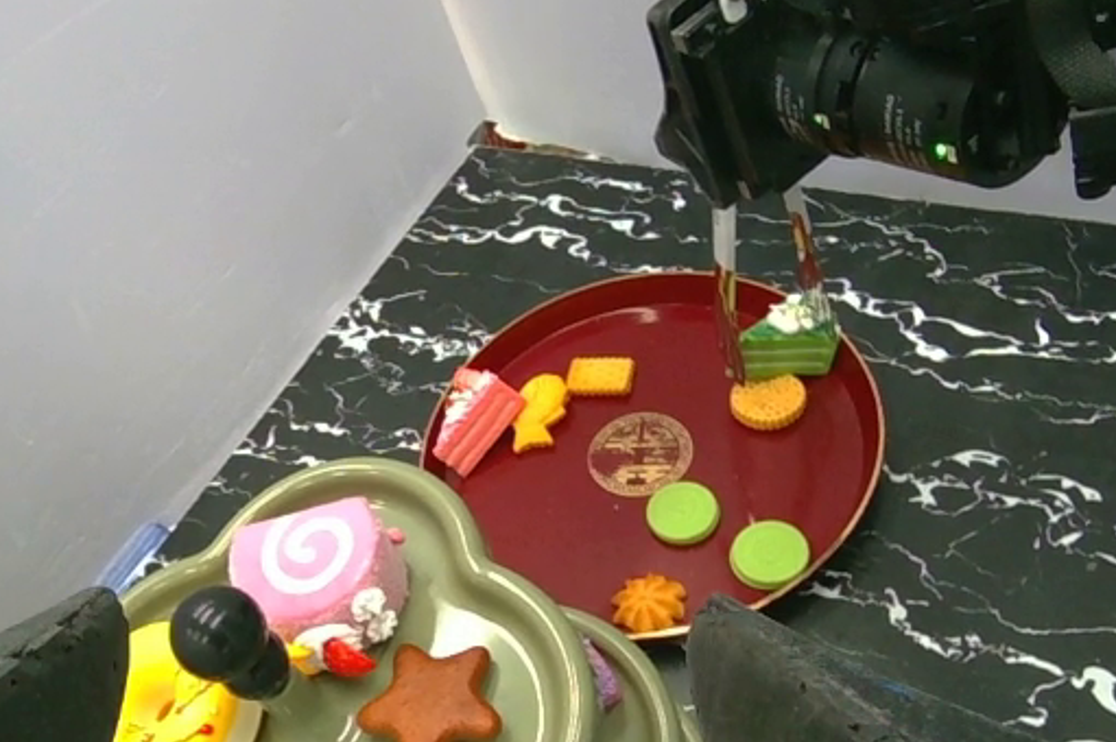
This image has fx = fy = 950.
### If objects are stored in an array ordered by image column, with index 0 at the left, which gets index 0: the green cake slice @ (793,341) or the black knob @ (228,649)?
the black knob

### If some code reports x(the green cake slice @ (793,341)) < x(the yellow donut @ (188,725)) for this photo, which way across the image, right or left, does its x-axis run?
left

